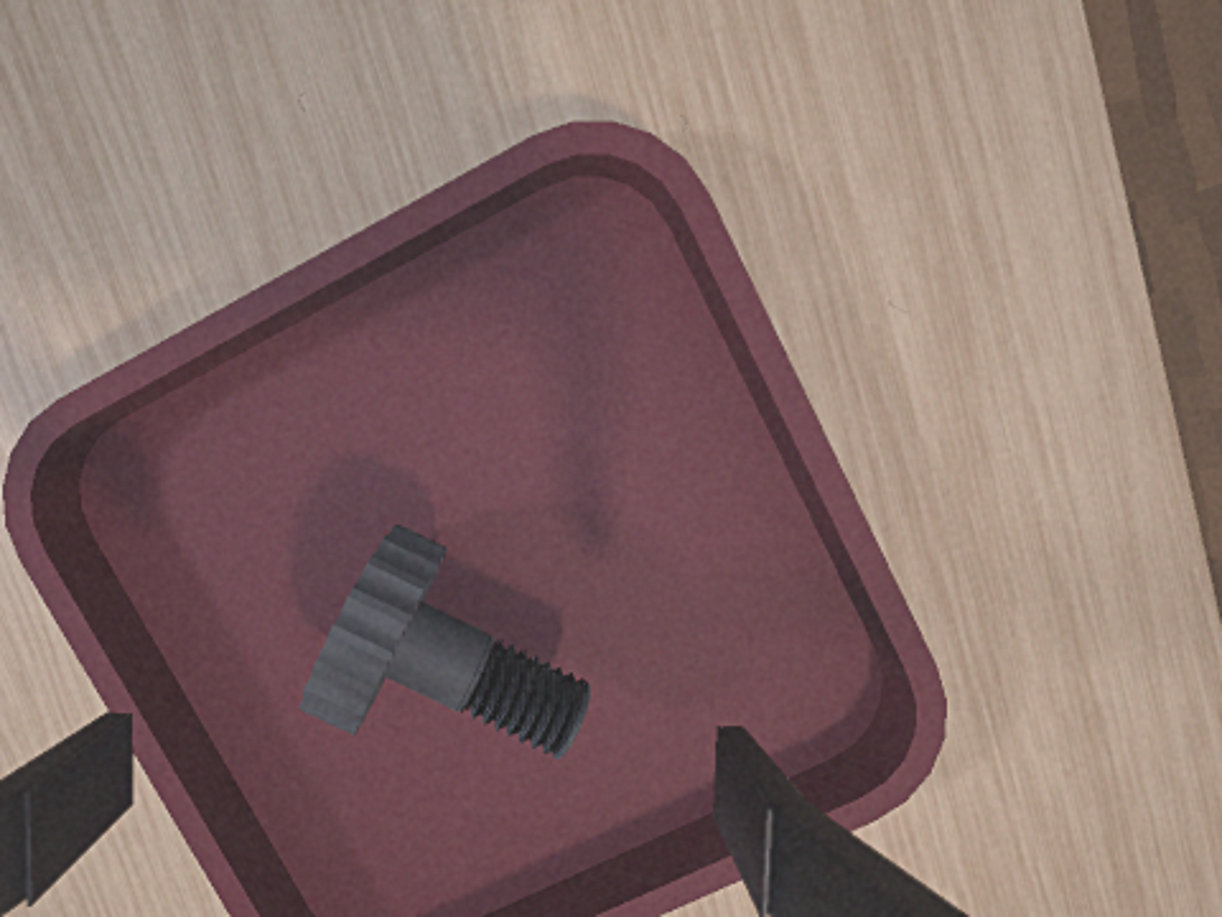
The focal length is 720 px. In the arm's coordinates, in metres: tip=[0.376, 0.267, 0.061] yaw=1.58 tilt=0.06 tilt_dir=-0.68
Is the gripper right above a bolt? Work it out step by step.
Bolt: at (434, 655)
Going straight down, the gripper lands at: (452, 680)
Error right in the image ≈ -0.005 m
Error up in the image ≈ 0.006 m
Image right, in the arm's axes = (cos(yaw), sin(yaw)) = (cos(1.58), sin(1.58)) = (-0.009, 1.000)
Image up, in the arm's axes = (-sin(yaw), cos(yaw)) = (-1.000, -0.009)
Move = error right × image right + error up × image up = -0.005 × (-0.009, 1.000) + 0.006 × (-1.000, -0.009) = (-0.006, -0.005) m
Target = tip + move = (0.376, 0.267) + (-0.006, -0.005) = (0.370, 0.262) m
Length of the move = √((-0.006)² + (-0.005)²) = 0.008 m
Lined up (within 0.02 m)? 0.008 < 0.02, so yes
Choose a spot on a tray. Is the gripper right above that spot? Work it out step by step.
Tray: at (566, 508)
Going straight down, the gripper lands at: (452, 680)
Error right in the image ≈ 0.025 m
Error up in the image ≈ 0.035 m
Image right, in the arm's axes = (cos(yaw), sin(yaw)) = (cos(1.58), sin(1.58)) = (-0.009, 1.000)
Image up, in the arm's axes = (-sin(yaw), cos(yaw)) = (-1.000, -0.009)
Move = error right × image right + error up × image up = 0.025 × (-0.009, 1.000) + 0.035 × (-1.000, -0.009) = (-0.035, 0.025) m
Target = tip + move = (0.376, 0.267) + (-0.035, 0.025) = (0.341, 0.292) m
Length of the move = √((-0.035)² + 0.025²) = 0.043 m
Lined up (within 0.02 m)? 0.043 ≥ 0.02, so no
